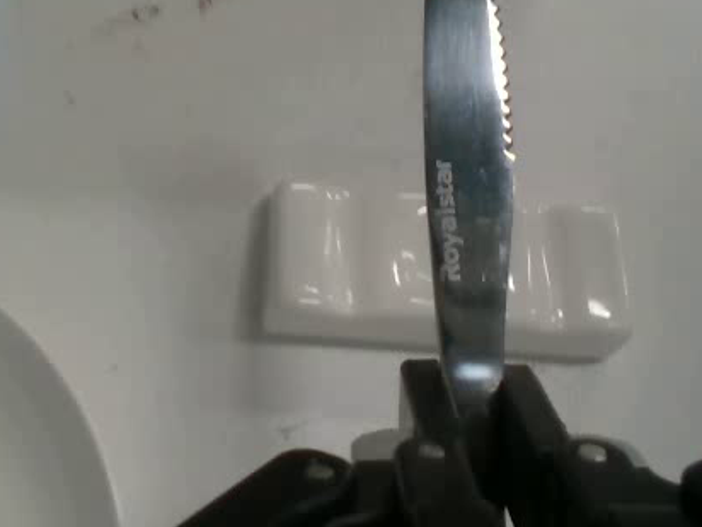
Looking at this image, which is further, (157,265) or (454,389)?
(157,265)

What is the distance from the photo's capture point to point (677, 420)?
1.032ft

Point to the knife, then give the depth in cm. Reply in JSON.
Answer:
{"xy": [464, 150], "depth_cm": 17.8}

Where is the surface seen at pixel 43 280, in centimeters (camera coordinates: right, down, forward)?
(-8.8, 0.5, 29.1)

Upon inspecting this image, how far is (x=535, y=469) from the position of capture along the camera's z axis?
0.489 ft

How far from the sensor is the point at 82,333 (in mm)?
289

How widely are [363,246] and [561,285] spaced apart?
0.189 feet

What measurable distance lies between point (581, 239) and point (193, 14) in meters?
0.14

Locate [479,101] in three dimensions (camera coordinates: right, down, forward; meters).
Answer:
(0.022, -0.028, 0.177)

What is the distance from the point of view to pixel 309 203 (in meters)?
0.29

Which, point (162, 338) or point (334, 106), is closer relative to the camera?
point (162, 338)

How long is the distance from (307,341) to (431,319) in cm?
3.8

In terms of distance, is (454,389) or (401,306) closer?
(454,389)

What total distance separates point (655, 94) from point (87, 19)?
185 millimetres

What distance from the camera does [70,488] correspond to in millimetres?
258

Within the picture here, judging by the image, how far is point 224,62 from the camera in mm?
322

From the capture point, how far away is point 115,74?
12.36 inches

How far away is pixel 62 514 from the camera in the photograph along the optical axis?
258 millimetres
